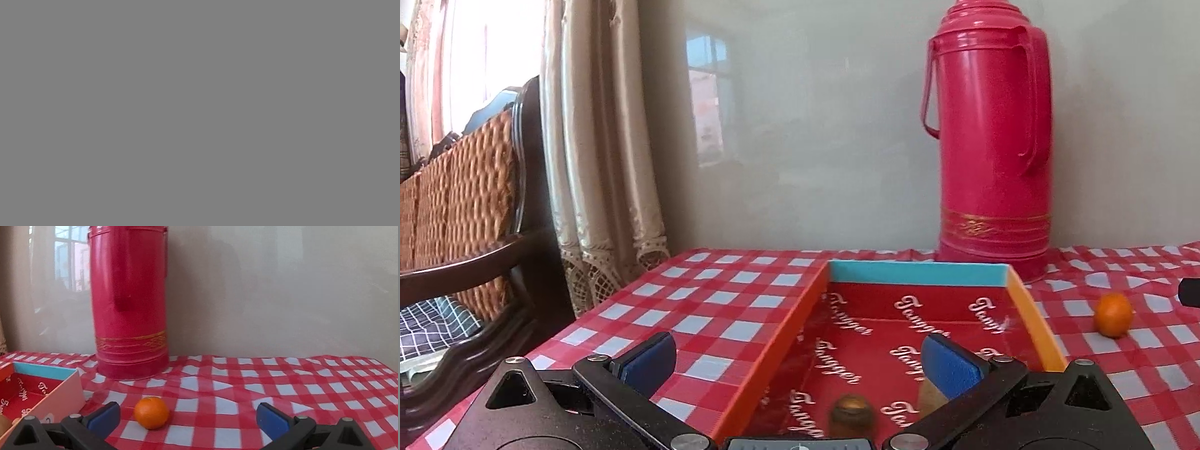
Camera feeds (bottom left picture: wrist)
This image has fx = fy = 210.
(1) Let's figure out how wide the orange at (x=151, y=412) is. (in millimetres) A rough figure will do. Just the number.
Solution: 42
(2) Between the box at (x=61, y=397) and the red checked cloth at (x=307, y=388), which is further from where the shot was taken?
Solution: red checked cloth
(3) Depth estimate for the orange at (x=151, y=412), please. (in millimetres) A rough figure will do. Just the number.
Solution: 233
